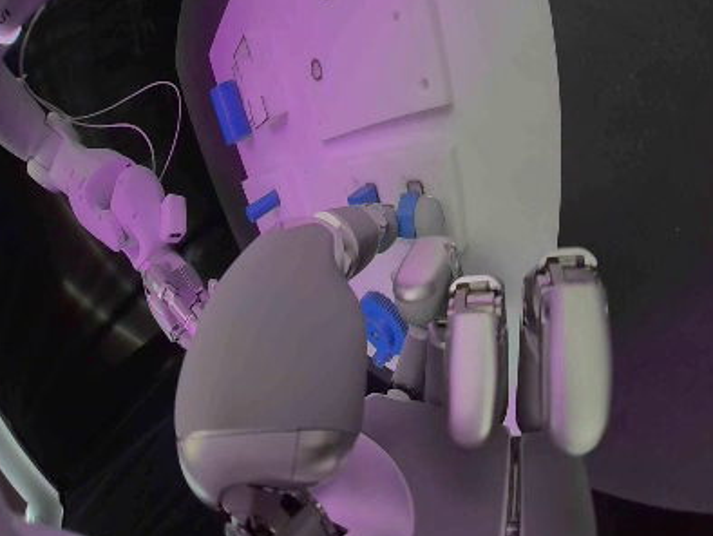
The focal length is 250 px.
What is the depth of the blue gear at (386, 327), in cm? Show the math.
True size ≈ 6.0 cm
Edge pixels: (381, 294), (391, 358)
Apparent size = √((391 − 381)² + (358 − 294)²) = 65 px
Distance = focal length × true size ÷ apparent size = 250 × 6.0 ÷ 65 = 23.1 cm
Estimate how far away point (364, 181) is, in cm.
16.4
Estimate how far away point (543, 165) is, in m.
0.096
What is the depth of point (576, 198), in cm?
9.3
